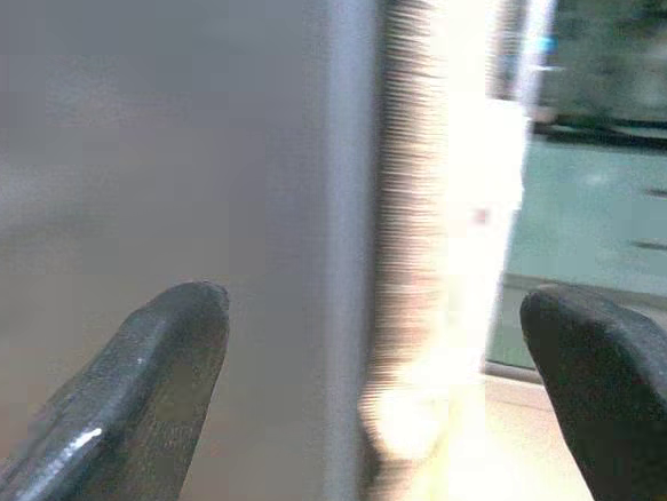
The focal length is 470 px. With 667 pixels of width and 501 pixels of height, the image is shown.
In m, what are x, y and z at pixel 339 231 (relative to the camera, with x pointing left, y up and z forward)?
(-0.002, 0.007, 0.181)

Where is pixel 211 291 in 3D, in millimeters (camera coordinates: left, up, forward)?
(24, -8, 93)

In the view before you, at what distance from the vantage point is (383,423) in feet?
0.686

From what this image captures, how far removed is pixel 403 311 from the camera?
191mm

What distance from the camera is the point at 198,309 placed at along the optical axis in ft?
0.274

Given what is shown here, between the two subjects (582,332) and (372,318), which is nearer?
(582,332)

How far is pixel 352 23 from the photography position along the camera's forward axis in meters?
0.151

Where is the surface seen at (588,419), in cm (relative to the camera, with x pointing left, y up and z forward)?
(-4.2, -2.8, 7.4)

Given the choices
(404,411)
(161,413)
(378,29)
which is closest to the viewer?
(161,413)

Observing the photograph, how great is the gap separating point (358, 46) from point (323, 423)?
169 millimetres

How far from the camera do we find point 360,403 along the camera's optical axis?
8.20 inches

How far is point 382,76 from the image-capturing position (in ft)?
0.512

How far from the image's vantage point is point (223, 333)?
10.0 centimetres

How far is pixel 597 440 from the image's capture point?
7.2cm

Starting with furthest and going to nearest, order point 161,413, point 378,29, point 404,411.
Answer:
point 404,411 > point 378,29 > point 161,413

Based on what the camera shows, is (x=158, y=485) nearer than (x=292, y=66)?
Yes

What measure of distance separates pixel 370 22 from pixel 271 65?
37 mm

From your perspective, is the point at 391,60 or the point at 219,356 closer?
the point at 219,356

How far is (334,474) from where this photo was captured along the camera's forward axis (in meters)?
0.228

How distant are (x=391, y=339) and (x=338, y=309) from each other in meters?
0.026

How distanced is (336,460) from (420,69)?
179 mm

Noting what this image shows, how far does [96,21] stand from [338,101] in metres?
0.096

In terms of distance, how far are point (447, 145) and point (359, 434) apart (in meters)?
0.134
